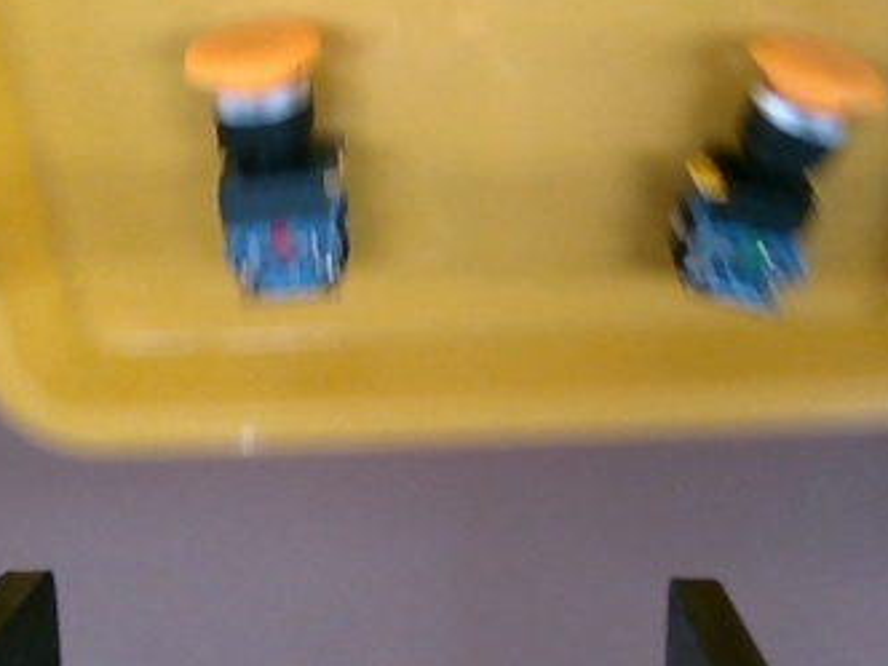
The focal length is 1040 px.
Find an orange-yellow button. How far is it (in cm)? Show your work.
Location: (814, 73)
Edges: (753, 55), (887, 100)
Size in pixels = sqrt((887 - 753)^2 + (100 - 55)^2) = 141 px
Physical size: about 4.0 cm
Depth = focal length * physical size / size in pixels = 1040 * 4.0 / 141 = 29.5 cm
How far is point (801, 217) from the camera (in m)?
0.302
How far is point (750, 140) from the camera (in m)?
0.305
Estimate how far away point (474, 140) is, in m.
0.327
